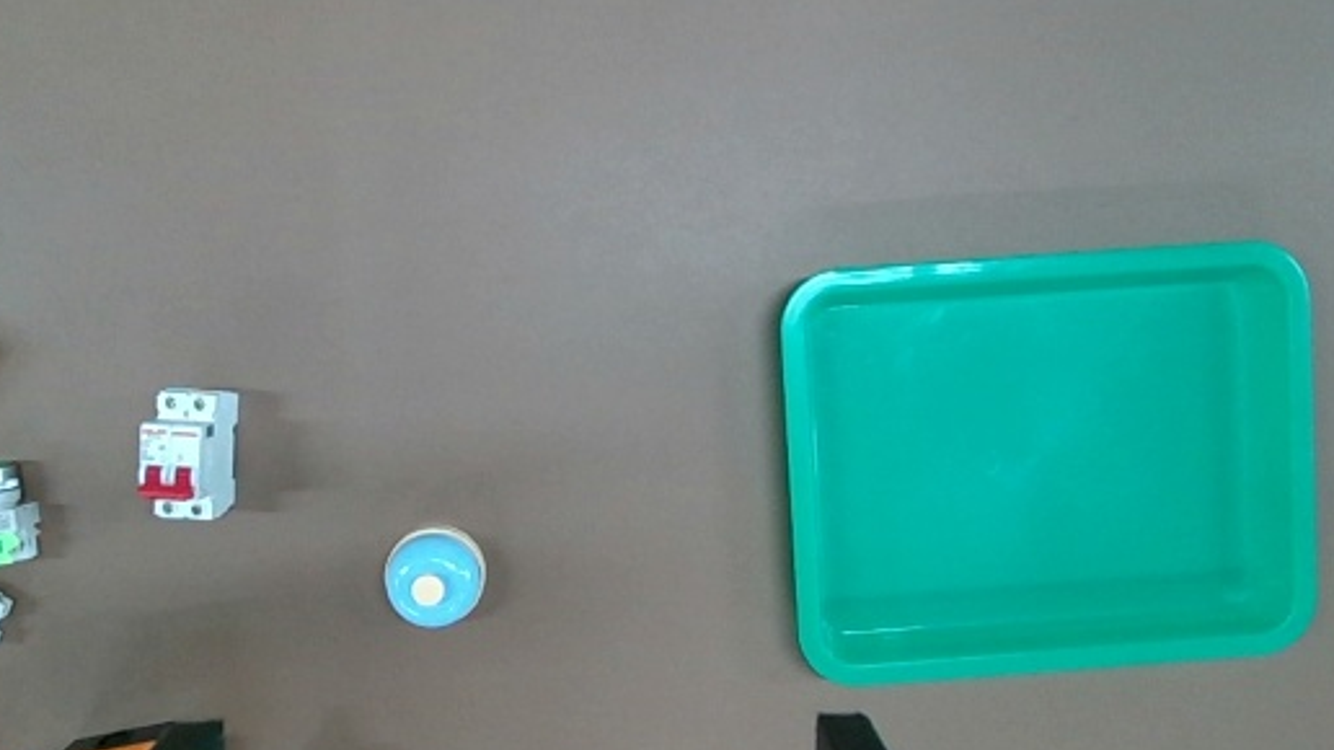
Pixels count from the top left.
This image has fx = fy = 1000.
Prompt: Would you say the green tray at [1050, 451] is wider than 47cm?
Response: No.

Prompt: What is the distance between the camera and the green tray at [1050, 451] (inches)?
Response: 26in.

